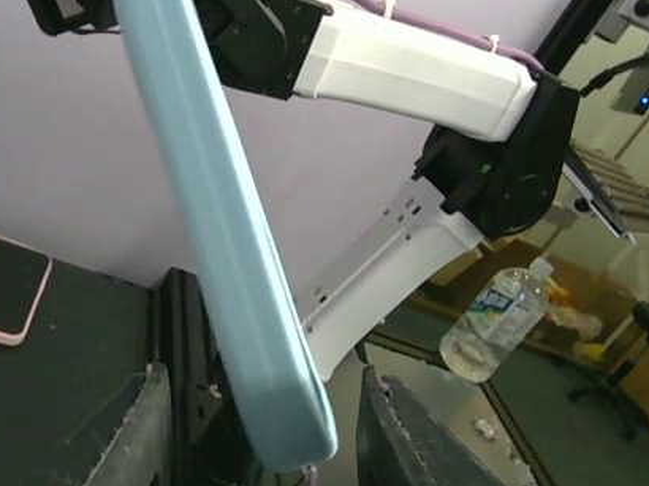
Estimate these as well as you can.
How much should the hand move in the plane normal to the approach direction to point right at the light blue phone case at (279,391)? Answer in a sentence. You point straight at the light blue phone case after moving 0.2 cm to the right and 0.5 cm up.
